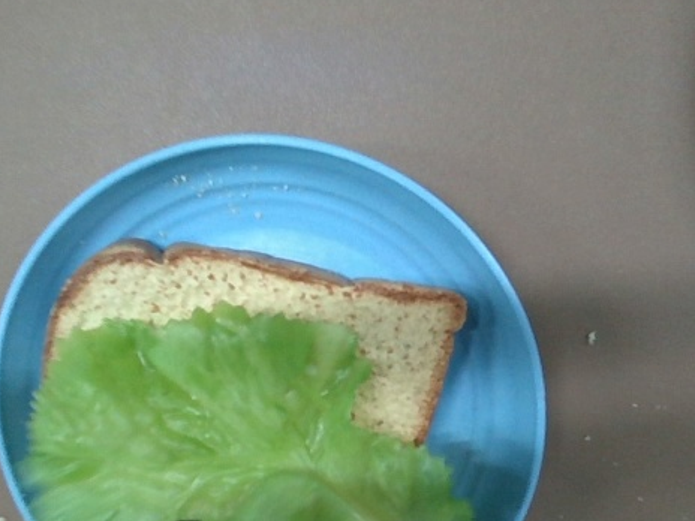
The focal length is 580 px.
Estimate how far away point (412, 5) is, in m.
0.198
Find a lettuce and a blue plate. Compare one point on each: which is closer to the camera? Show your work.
Lettuce: pixel (210, 416), depth ≈ 17.8 cm
Blue plate: pixel (303, 199), depth ≈ 20.1 cm
Compare the depths: 17.8 < 20.1
Closer: lettuce
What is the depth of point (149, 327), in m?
0.193
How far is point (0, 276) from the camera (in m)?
0.227
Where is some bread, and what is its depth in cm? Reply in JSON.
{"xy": [406, 325], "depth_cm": 19.7}
